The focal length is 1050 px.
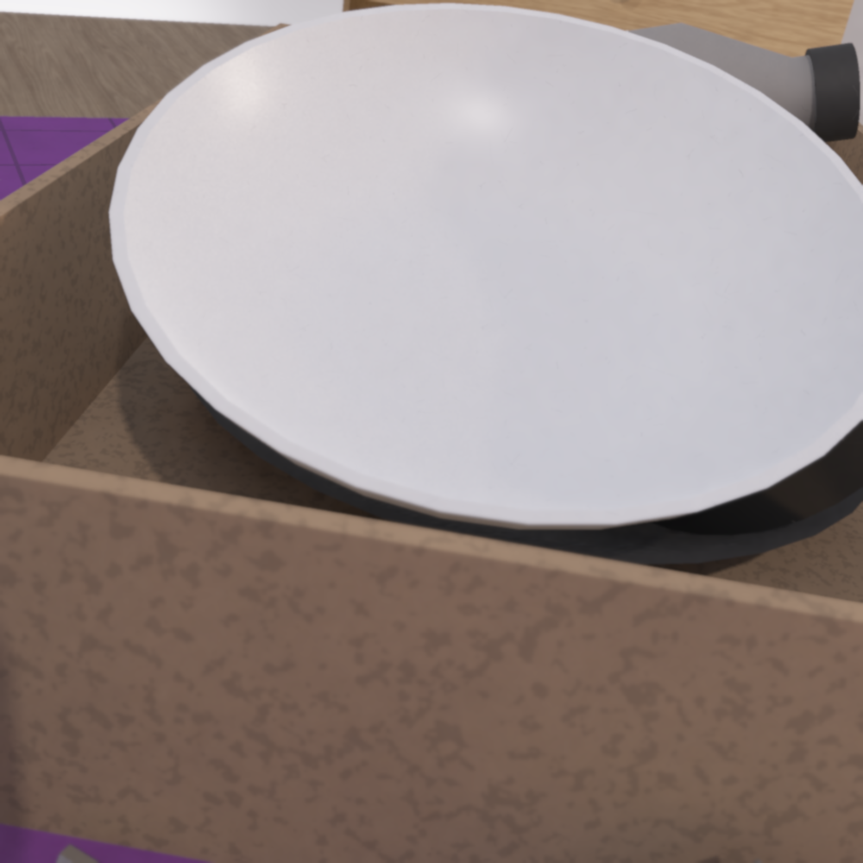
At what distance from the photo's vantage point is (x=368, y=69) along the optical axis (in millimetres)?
295

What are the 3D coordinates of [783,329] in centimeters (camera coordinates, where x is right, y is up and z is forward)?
(8.6, 2.5, 25.6)

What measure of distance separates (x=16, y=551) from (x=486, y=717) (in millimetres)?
75

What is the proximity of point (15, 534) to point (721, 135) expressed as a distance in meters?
0.216

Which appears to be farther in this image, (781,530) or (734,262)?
(734,262)

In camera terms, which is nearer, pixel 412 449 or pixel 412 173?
pixel 412 449

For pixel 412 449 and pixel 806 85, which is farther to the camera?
pixel 806 85

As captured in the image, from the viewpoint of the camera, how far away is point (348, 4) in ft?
4.997

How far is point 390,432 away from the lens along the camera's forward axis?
0.241 m

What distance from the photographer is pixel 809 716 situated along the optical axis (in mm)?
155

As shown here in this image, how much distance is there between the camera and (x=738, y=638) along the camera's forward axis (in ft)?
0.490

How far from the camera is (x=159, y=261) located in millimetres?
234

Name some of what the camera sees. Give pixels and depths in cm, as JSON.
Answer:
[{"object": "bowl", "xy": [499, 264], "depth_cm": 28.3}]

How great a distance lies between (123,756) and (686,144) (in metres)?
0.216

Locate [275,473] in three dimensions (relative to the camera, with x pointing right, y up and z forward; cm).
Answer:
(-4.3, -1.2, 29.0)

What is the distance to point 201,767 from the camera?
17.4 cm

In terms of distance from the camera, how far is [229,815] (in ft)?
0.587

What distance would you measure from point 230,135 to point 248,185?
13 mm
